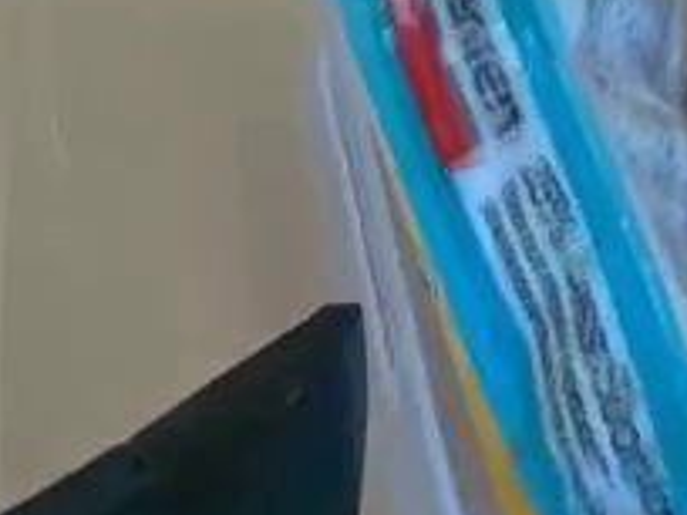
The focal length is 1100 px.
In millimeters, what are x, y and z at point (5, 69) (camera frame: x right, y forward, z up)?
(-67, 231, 39)

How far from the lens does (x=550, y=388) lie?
12.5cm

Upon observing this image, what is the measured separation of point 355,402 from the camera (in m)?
0.099

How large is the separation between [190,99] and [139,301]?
4.5 centimetres

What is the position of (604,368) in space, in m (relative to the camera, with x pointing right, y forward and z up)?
(0.030, 0.122, -0.013)

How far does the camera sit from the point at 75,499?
0.238ft

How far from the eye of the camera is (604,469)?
123mm

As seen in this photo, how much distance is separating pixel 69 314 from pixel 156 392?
0.022 metres

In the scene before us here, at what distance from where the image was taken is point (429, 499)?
21.3 centimetres

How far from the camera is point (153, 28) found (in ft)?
0.783

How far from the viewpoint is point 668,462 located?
0.395 feet

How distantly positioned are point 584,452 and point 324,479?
4.3 centimetres

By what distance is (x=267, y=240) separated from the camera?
0.227m

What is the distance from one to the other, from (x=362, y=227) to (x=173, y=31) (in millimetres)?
59
